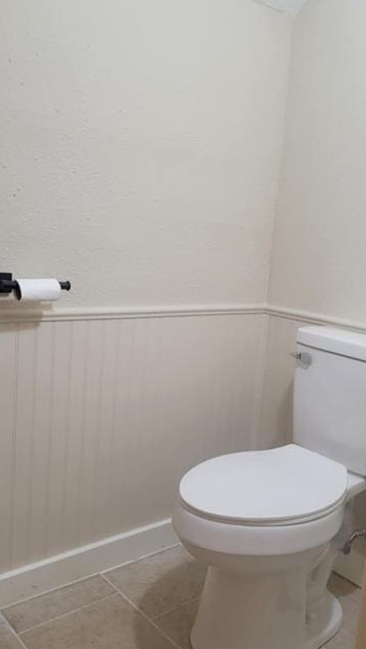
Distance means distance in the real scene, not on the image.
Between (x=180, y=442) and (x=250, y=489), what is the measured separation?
0.57 metres

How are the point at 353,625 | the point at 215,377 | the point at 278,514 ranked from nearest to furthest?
the point at 278,514
the point at 353,625
the point at 215,377

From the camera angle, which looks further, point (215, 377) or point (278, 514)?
point (215, 377)

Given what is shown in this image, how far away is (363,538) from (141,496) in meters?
0.73

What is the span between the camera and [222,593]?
56.3 inches

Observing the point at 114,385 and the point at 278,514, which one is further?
the point at 114,385

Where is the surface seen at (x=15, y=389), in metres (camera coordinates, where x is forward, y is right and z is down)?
(1.53, -0.45, 0.18)

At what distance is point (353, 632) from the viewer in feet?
5.19

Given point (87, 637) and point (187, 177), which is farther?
point (187, 177)

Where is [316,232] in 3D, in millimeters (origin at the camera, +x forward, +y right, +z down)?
(1914, 455, -312)

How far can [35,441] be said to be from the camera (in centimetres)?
159

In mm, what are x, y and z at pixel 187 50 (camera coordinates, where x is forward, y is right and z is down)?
(1720, 13, -827)

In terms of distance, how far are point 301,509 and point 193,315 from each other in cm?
78

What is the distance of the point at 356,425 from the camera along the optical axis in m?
1.61

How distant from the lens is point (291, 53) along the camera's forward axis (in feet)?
6.50

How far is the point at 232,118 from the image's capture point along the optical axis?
1.88 m

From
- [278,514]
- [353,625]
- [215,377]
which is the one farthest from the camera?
[215,377]

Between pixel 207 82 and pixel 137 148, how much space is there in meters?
0.34

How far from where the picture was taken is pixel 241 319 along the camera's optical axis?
2.05 m

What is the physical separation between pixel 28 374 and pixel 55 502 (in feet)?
1.34

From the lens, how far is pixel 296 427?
1.80m

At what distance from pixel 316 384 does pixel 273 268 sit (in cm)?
55

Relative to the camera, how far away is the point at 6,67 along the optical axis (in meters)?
1.38
